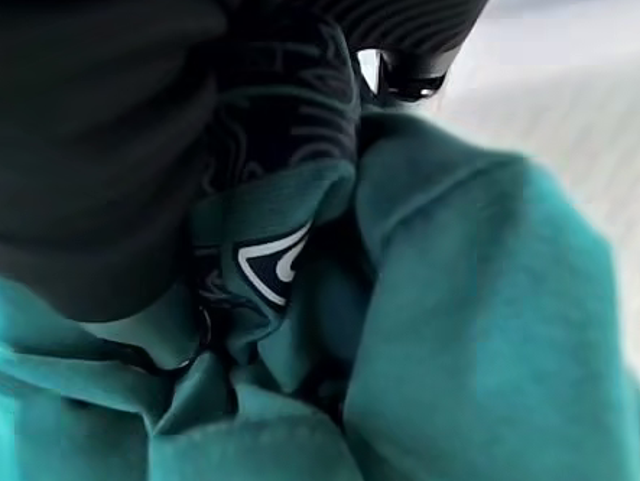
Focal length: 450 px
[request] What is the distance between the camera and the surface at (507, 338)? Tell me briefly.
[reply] Roughly 7.3 centimetres from the viewpoint.
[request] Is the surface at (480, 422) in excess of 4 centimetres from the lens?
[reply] yes
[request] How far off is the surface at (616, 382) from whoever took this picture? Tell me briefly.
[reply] That's 7.1 centimetres.
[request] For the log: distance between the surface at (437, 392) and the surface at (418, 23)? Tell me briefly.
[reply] Close to 6.2 centimetres.
